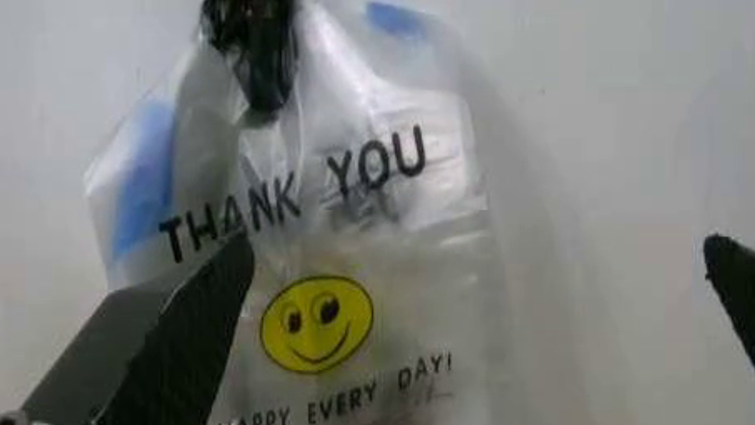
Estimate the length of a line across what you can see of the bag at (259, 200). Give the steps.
True span: about 30.5 cm
Opposite edges: (97, 232), (475, 159)
Apparent span = sqrt((475 - 97)^2 + (232 - 159)^2) = 385 px
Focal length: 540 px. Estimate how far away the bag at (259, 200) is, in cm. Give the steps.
Distance = focal length * true span / apparent span = 540 * 30.5 / 385 = 42.8 cm
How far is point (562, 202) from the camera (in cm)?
50.3
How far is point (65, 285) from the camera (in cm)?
54.0
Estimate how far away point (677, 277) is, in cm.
51.1
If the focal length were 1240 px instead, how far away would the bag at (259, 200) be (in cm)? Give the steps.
Distance = focal length * true span / apparent span = 1240 * 30.5 / 385 = 98.2 cm
